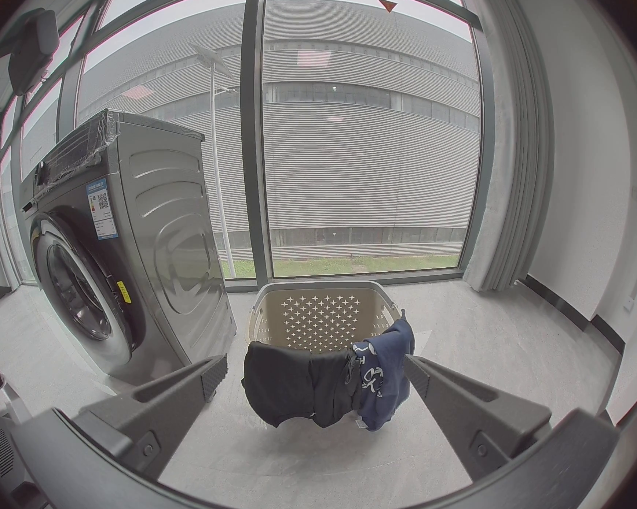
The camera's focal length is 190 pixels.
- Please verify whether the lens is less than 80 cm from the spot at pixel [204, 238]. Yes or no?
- yes
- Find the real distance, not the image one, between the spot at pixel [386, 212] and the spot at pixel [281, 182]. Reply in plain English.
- Just about 63.1 cm.
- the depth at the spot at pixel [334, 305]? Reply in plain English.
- 61.4 cm.
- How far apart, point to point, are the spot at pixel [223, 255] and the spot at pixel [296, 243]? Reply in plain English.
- Just about 45.7 cm.
